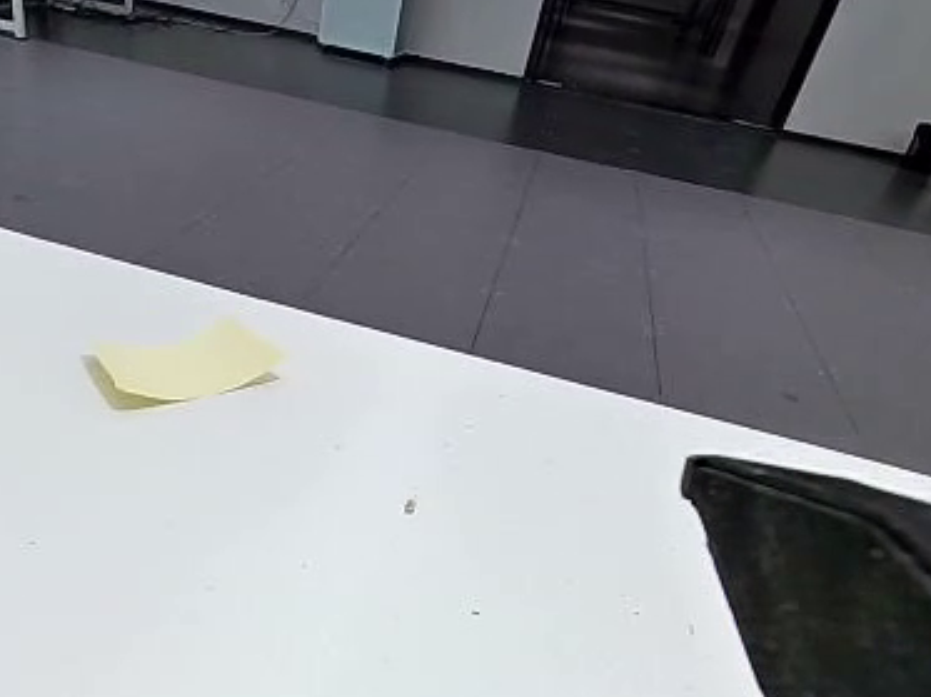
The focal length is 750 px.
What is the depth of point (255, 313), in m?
0.416
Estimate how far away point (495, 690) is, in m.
0.232
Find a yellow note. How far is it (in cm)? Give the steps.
Location: (225, 358)
Endpoints: (113, 379), (272, 346)
Apparent span = √((272 - 113)² + (379 - 346)²) = 162 px
Real span ≈ 8.1 cm
Distance from the camera = focal length × real span / apparent span = 750 × 8.1 / 162 = 37.5 cm
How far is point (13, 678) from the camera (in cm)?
21.0
